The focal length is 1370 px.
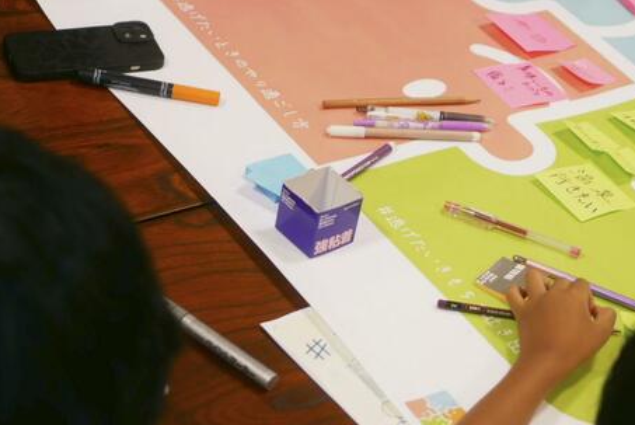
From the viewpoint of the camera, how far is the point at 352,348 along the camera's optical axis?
1149mm

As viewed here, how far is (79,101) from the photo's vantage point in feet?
4.55

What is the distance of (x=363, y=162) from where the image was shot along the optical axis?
1.33 m

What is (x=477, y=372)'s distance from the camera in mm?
1140

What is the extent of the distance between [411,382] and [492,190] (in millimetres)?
278

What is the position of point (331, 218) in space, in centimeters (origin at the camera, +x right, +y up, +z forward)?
(1, 0, 121)

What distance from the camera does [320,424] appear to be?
1.09 metres

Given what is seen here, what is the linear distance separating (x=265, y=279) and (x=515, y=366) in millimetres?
236

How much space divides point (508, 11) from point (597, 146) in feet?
0.87

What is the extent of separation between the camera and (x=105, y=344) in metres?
0.61

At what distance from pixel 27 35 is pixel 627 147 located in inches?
24.8

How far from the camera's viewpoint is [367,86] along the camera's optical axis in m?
1.44

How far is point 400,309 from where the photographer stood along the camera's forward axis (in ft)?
3.90

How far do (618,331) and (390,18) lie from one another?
0.52 meters

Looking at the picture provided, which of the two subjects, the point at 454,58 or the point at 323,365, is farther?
the point at 454,58

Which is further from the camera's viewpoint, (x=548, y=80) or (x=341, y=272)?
(x=548, y=80)

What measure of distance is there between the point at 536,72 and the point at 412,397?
52 centimetres

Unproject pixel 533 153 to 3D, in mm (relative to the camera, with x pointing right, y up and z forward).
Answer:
(221, 60, 1387)

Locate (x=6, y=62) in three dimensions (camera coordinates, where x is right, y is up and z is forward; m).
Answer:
(-0.31, 0.15, 1.42)

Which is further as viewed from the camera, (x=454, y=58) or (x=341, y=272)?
(x=454, y=58)

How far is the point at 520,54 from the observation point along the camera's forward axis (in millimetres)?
1531
